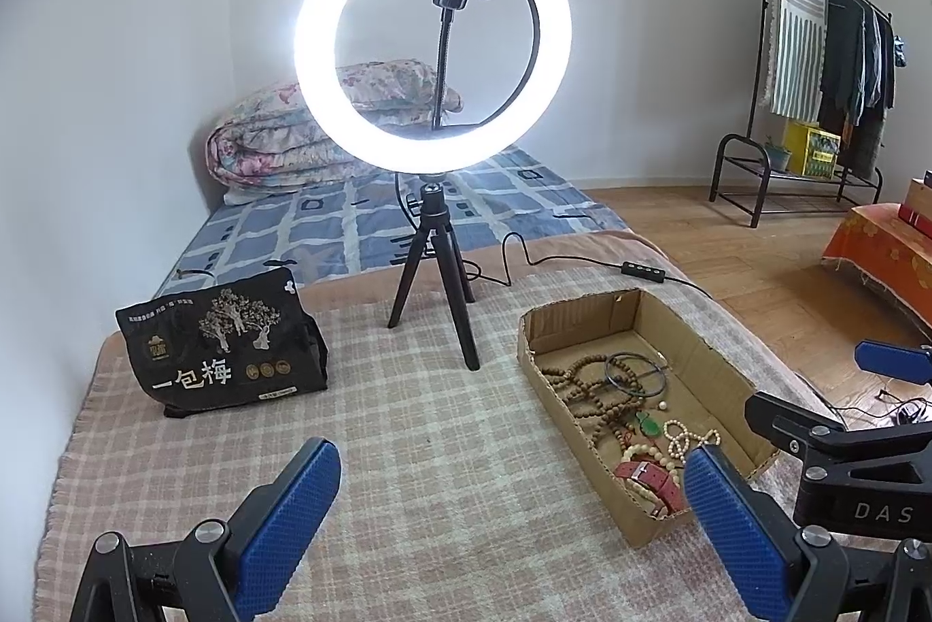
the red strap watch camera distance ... 0.282 meters.
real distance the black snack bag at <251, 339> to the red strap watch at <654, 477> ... 0.401 meters.
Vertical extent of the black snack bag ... 0.137 meters.
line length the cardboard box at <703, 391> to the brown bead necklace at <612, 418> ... 0.111 meters.
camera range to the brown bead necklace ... 0.394 meters.
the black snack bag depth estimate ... 0.381 meters.
